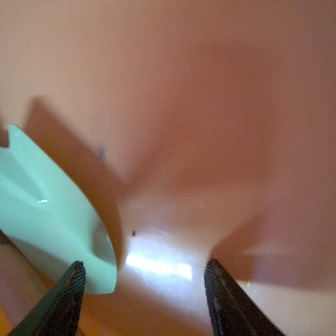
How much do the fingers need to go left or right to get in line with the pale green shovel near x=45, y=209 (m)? 0.061 meters to the left.
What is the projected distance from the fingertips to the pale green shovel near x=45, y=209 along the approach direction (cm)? 2.7 centimeters.
